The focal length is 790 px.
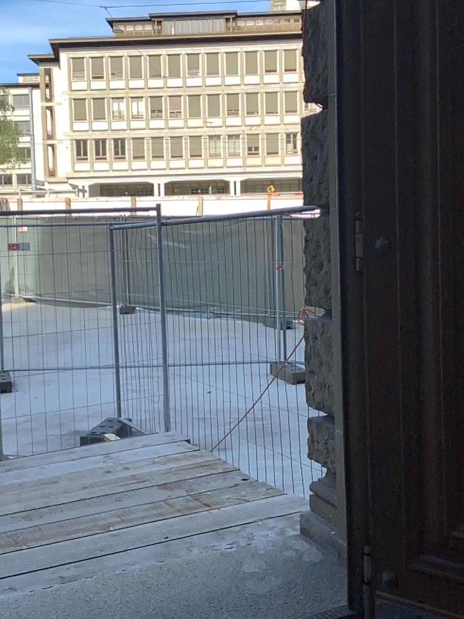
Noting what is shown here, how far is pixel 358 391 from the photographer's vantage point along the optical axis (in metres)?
3.13

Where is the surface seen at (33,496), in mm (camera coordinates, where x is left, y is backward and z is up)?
(1166, -4741, -1096)

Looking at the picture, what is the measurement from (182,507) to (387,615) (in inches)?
64.7

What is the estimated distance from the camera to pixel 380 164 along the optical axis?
2968mm

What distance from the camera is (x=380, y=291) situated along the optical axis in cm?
303

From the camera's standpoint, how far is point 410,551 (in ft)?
10.1

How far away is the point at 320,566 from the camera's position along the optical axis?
3699mm

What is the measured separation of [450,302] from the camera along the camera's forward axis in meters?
2.85

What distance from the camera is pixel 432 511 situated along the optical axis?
3.00 m

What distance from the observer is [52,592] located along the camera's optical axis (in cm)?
349

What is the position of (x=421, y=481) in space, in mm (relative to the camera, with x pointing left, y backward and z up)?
(-701, -3010, -633)

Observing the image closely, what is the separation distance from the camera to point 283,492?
475cm

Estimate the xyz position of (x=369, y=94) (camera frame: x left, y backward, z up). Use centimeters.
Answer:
(-52, -297, 82)
